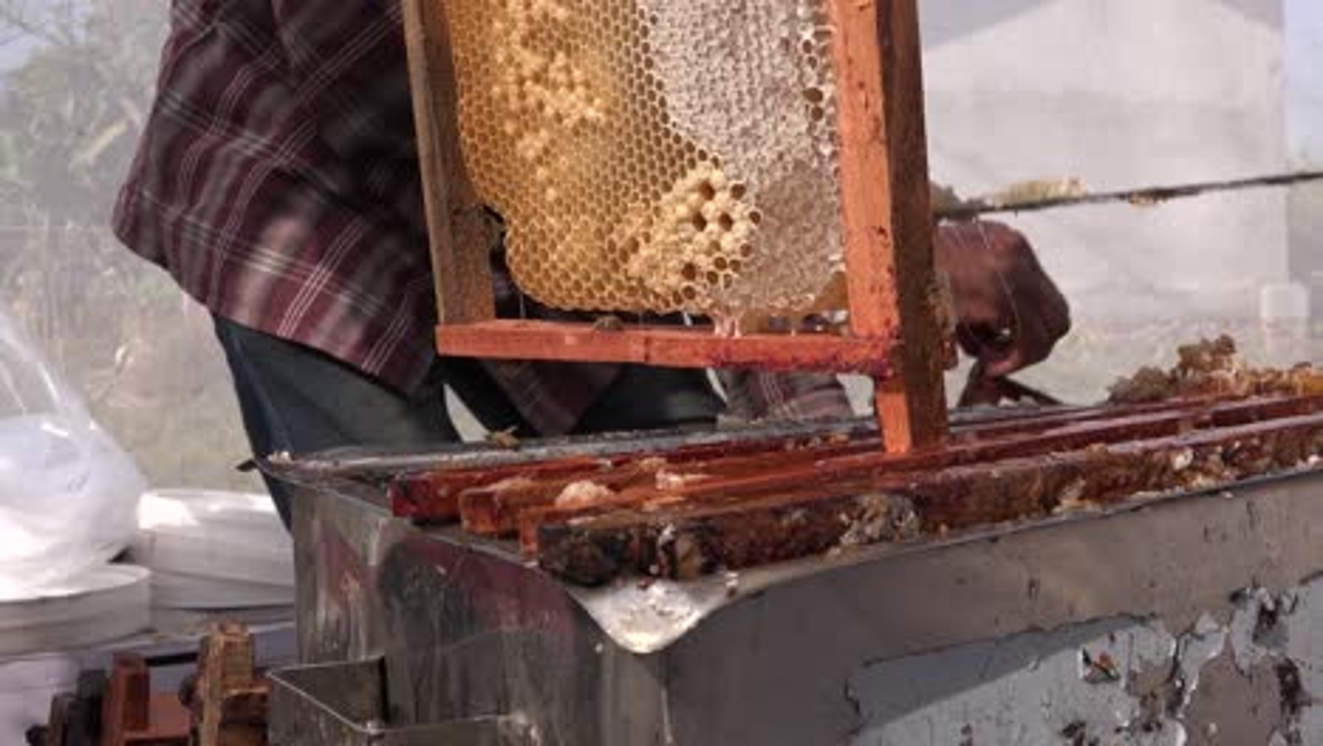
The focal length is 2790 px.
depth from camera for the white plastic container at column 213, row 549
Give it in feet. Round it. 7
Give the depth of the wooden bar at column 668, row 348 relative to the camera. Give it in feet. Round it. 5
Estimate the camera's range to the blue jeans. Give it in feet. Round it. 6
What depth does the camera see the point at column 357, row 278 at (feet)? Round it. 6
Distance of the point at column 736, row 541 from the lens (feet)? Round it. 4
